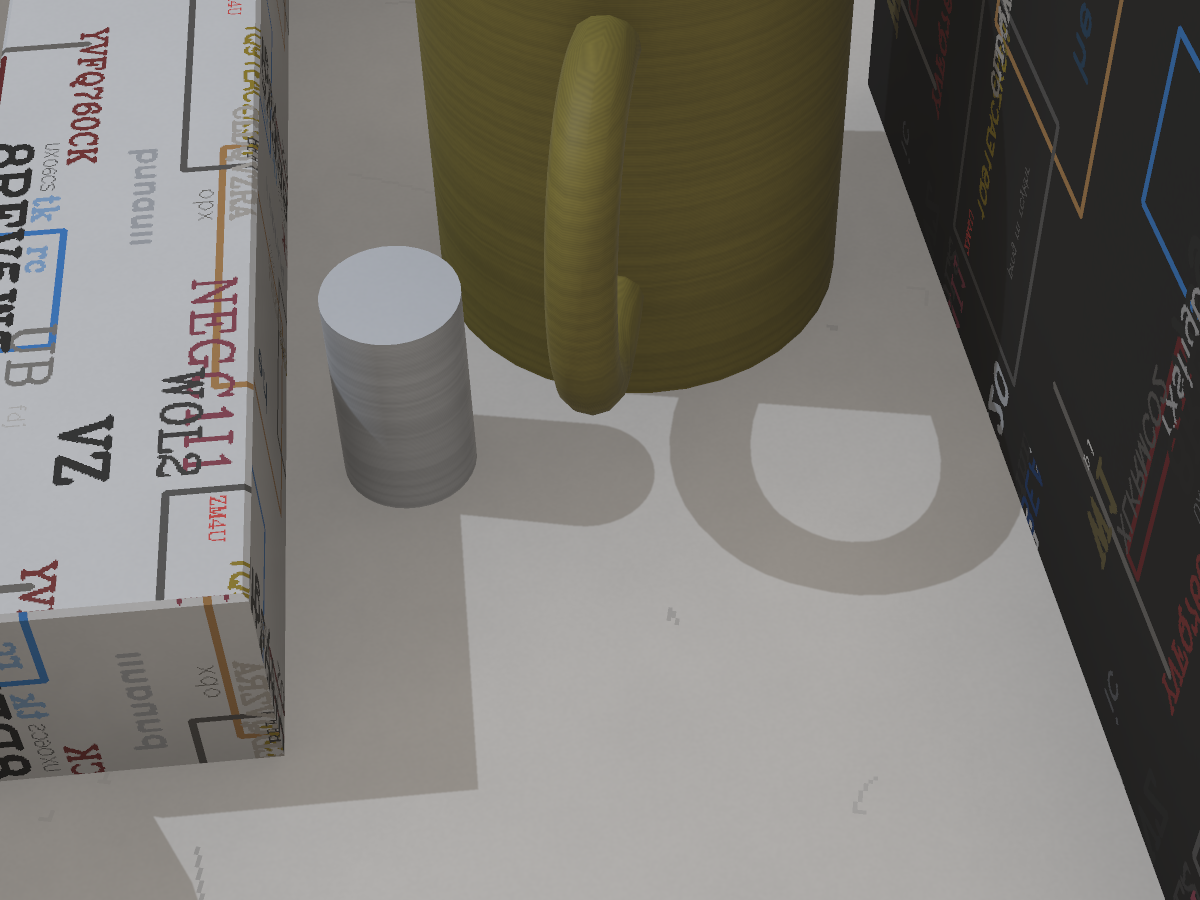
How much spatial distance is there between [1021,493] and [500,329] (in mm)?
88

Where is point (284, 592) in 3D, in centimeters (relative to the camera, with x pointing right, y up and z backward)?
(-4.7, -2.1, -32.7)

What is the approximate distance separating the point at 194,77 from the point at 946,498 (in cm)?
13.9

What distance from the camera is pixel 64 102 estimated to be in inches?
13.83

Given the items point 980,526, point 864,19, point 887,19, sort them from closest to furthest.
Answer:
point 980,526 < point 887,19 < point 864,19

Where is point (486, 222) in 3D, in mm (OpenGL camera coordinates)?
(-18, 36, -341)

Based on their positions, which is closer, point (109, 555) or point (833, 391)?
point (109, 555)

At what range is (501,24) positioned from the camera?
30.8 cm

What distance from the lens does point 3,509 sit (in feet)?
0.961

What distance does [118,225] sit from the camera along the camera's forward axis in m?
0.331

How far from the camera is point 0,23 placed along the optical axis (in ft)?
1.401

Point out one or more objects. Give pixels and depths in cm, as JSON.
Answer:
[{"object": "cylinder", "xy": [399, 375], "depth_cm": 31.8}]

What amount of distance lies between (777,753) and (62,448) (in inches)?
4.27

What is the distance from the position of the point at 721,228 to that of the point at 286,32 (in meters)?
0.124

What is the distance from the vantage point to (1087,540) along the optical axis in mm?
305

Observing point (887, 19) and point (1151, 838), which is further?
point (887, 19)

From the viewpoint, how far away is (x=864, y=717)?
1.024ft

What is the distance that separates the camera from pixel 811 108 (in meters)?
0.328
